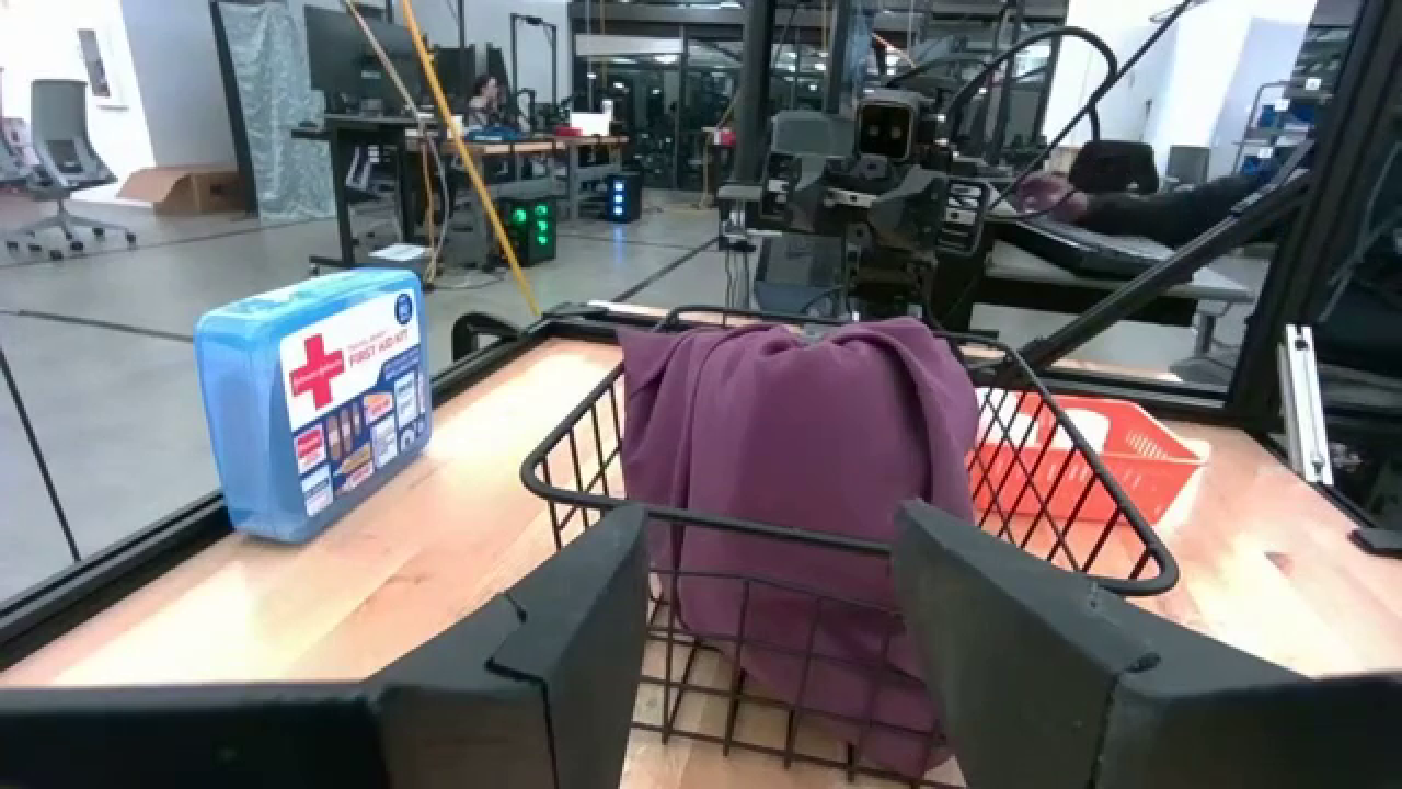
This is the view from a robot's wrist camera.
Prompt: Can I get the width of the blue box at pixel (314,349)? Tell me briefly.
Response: I'd estimate 146 millimetres.

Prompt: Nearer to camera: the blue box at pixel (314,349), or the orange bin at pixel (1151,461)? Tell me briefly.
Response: The blue box sits closer.

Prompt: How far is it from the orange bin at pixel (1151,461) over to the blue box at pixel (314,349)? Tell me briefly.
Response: roughly 527 millimetres

